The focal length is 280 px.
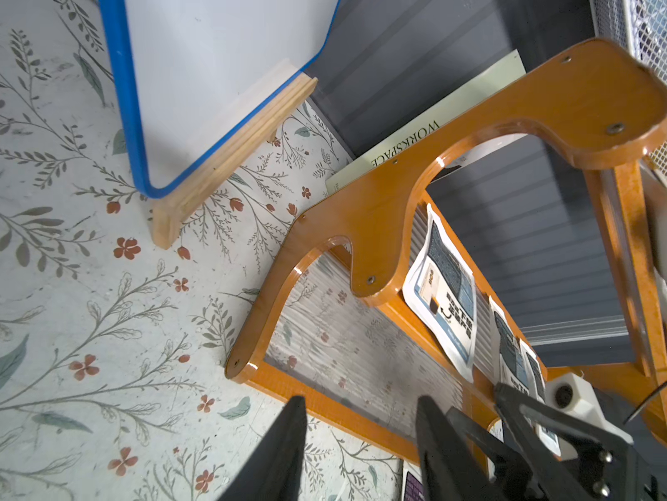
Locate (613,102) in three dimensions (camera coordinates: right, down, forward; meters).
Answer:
(0.138, -0.068, 0.125)

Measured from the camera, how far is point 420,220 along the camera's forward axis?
9.80 inches

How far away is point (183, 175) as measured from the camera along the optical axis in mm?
187

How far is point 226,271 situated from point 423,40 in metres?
0.391

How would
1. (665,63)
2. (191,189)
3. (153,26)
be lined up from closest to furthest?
(153,26), (191,189), (665,63)

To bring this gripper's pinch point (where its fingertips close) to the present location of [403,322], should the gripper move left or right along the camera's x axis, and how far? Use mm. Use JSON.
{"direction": "right", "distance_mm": 38}

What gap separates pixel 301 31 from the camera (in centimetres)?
25.2

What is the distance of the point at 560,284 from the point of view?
0.627 metres

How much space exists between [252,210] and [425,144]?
194 millimetres

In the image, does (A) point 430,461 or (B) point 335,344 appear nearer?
(A) point 430,461

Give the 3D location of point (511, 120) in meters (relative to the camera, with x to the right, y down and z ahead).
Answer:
(0.116, -0.079, 0.171)

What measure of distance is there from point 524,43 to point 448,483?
0.482 meters

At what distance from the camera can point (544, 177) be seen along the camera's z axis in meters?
0.466

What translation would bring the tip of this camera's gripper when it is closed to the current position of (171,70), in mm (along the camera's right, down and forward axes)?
(-80, -125, 37)

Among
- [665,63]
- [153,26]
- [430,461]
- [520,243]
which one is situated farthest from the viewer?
[520,243]

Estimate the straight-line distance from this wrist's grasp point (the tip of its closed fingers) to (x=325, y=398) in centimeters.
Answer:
22.1

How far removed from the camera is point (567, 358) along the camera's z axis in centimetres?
71.1

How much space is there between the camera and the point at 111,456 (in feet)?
0.634

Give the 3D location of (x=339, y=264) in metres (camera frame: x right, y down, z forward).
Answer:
(0.011, 0.019, 0.394)

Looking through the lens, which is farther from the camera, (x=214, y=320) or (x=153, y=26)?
(x=214, y=320)

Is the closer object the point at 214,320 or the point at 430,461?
the point at 430,461

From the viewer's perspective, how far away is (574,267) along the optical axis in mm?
581

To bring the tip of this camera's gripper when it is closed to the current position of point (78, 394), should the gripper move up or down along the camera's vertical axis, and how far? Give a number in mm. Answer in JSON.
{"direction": "down", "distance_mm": 34}

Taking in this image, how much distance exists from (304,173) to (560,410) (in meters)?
0.367

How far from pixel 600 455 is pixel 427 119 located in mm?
312

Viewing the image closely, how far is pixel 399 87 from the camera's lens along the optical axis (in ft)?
1.443

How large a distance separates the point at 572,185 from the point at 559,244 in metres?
0.144
